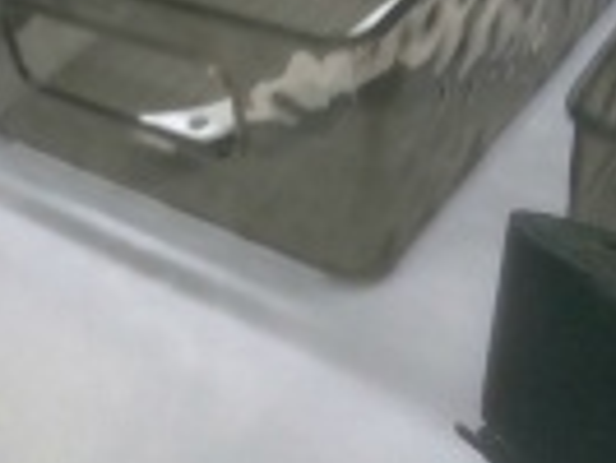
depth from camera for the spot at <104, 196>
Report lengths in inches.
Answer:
11.8 inches
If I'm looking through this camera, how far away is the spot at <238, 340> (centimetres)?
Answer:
25.9 centimetres
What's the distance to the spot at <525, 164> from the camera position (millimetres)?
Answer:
299 millimetres
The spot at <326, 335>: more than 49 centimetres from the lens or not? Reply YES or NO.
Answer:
NO
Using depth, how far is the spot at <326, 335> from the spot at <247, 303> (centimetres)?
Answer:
2.3 centimetres
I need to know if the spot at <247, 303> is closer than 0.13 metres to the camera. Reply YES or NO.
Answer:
NO
